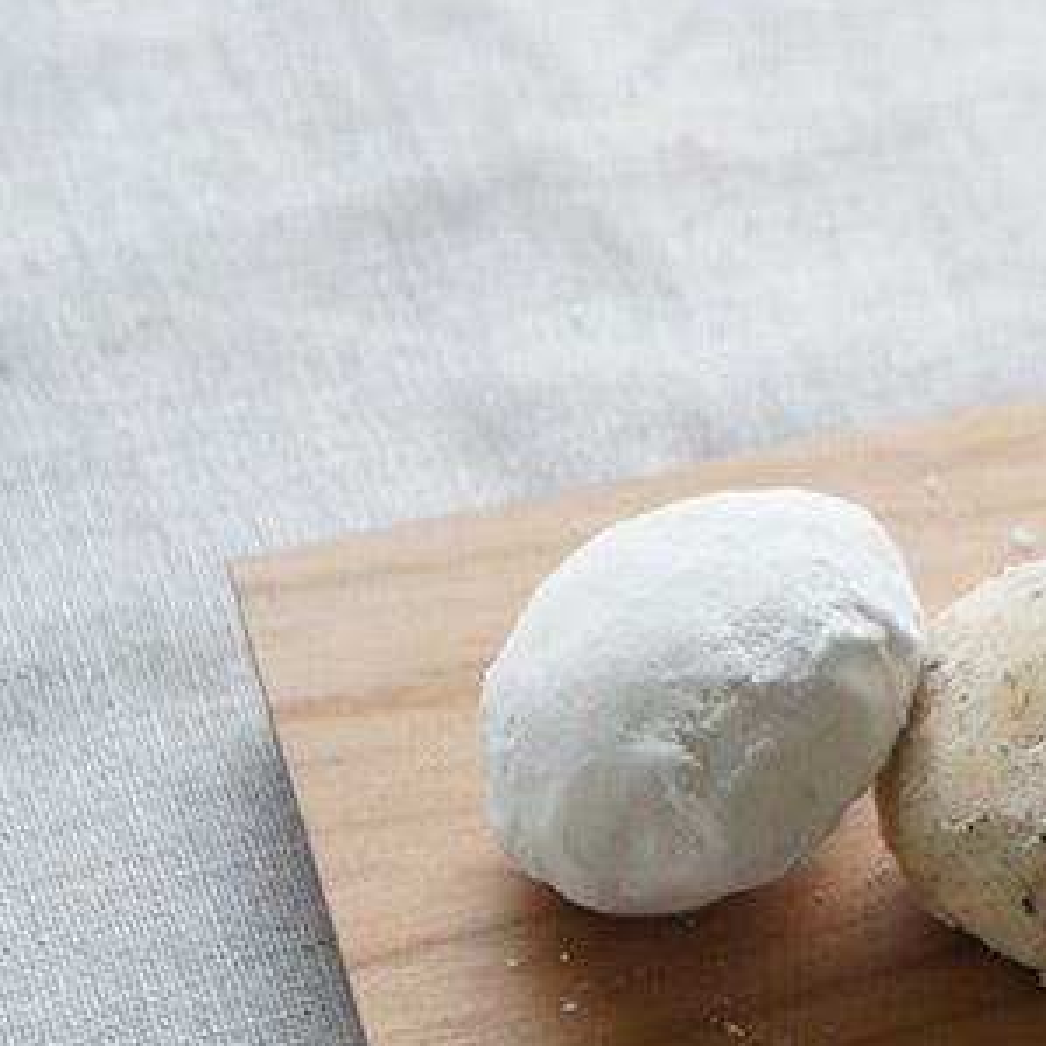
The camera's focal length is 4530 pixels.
[request] What's the camera depth reading for the light wood tray?
[reply] 459 millimeters
[request] What's the camera depth reading for the white mochi located at [697, 697]?
[reply] 441 millimeters
[request] What's the camera depth reading for point [460, 432]?
[reply] 526 millimeters
[request] What's the camera depth reading for point [788, 981]?
[reply] 457 millimeters
[request] What's the camera depth reading for point [47, 152]?
[reply] 548 millimeters
[request] What's the camera depth reading for point [264, 1023]?
[reply] 468 millimeters
[request] If you stretched a string from point [47, 152] straight to point [460, 432], how long would it be?
[reply] 68 millimeters
